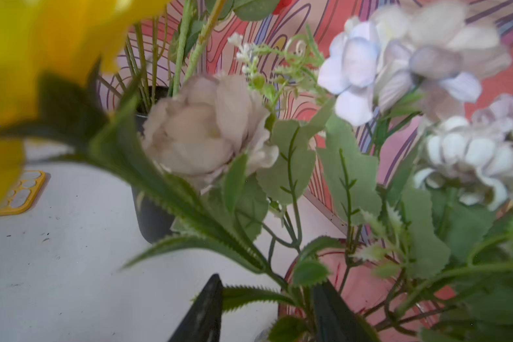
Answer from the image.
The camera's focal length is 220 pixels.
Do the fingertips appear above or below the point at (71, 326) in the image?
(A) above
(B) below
A
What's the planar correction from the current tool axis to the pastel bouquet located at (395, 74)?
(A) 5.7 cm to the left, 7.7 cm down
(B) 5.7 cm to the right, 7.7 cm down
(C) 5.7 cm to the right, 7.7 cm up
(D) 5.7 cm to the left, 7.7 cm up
C
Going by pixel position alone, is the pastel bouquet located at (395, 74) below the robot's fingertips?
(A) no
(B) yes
A
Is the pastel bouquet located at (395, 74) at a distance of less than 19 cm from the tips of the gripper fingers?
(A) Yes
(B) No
A
